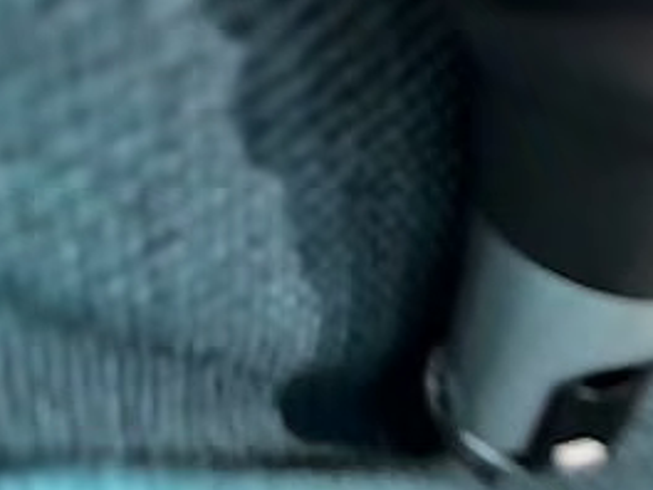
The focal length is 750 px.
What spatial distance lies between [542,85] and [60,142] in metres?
0.047

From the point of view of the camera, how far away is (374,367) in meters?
0.089

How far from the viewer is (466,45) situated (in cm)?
7.3

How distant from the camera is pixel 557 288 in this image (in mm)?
76

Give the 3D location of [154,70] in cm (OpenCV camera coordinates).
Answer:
(-1.7, -1.8, 7.4)

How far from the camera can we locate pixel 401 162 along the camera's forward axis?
0.077 meters

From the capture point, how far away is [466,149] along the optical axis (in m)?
0.077

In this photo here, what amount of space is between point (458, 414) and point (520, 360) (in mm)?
12

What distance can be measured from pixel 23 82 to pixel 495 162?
43mm

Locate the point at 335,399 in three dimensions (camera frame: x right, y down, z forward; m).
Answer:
(0.001, 0.018, 0.089)

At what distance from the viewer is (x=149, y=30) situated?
0.239 ft

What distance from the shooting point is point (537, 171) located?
7.0 cm

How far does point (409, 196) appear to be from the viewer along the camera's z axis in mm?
78

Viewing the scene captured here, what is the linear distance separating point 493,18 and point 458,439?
0.052 metres

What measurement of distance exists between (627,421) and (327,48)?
2.17 inches

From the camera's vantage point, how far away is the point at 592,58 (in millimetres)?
60

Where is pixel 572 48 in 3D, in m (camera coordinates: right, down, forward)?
(0.021, -0.017, 0.060)

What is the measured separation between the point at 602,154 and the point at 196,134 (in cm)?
4.0
